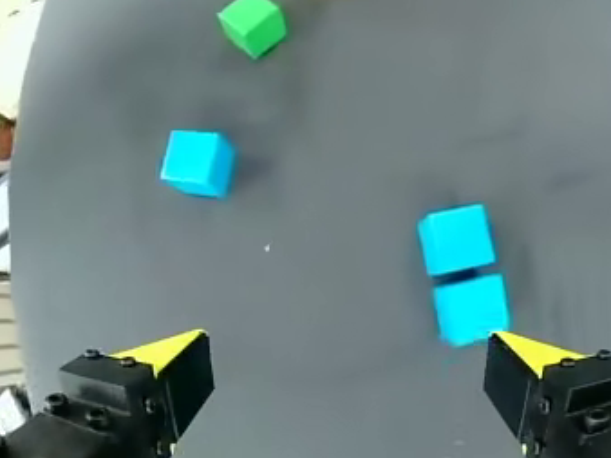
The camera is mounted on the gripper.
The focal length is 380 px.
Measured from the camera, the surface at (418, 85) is 21.8 centimetres away.
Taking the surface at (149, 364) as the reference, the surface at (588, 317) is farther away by 9.5 centimetres.
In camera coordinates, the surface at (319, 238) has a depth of 21.2 centimetres.
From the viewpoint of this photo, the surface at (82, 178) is 24.2 centimetres away.
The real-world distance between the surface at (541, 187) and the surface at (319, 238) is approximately 13.6 centimetres.
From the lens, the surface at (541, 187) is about 19.6 centimetres away.
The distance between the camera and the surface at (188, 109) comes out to 23.7 centimetres.
